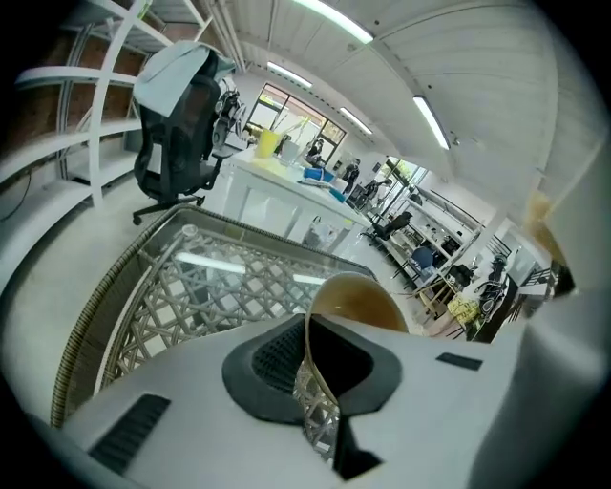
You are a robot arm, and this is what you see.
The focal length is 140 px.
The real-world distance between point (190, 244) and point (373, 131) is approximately 518.7 centimetres.
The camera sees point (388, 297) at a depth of 13.2 centimetres.
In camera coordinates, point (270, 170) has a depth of 41.1 centimetres.
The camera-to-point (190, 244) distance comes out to 22.5 centimetres.
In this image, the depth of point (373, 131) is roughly 344.6 centimetres.
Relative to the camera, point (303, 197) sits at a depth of 48.0 centimetres.
